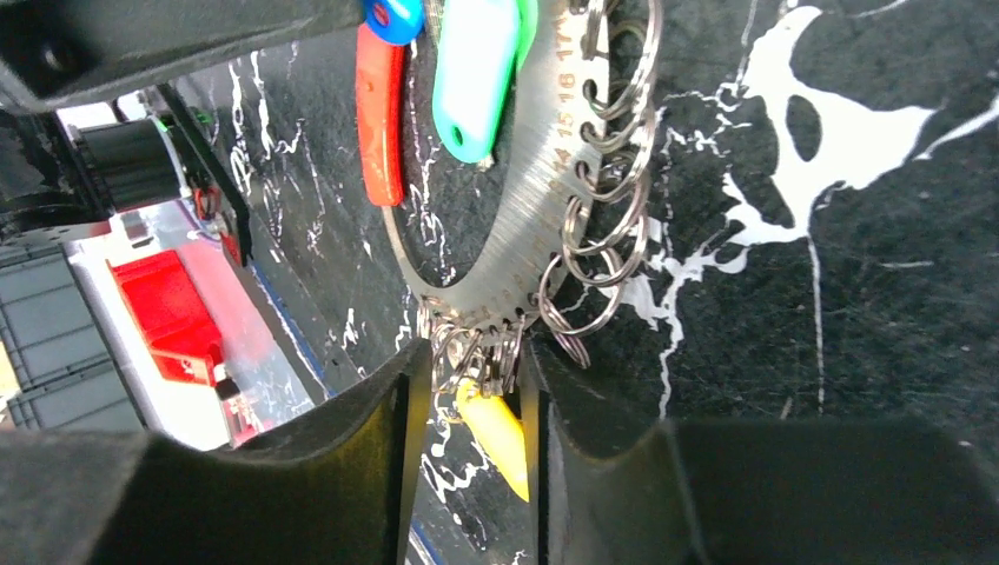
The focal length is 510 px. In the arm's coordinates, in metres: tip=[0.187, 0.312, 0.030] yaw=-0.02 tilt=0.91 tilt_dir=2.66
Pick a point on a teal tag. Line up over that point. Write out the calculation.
Teal tag: at (480, 34)
Where the gripper would land: (507, 330)
Error right in the picture ≈ 0.000 m
Error up in the picture ≈ 0.082 m
Picture right, in the arm's axes = (cos(yaw), sin(yaw)) = (cos(-0.02), sin(-0.02)) = (1.000, -0.020)
Picture up, in the arm's axes = (-sin(yaw), cos(yaw)) = (0.020, 1.000)
Move = error right × picture right + error up × picture up = 0.000 × (1.000, -0.020) + 0.082 × (0.020, 1.000) = (0.002, 0.082) m
New position = tip + move = (0.187, 0.312) + (0.002, 0.082) = (0.189, 0.394) m
Distance to move = √(0.002² + 0.082²) = 0.082 m
Lined up before the move (within 0.02 m)? 0.082 ≥ 0.02, so no
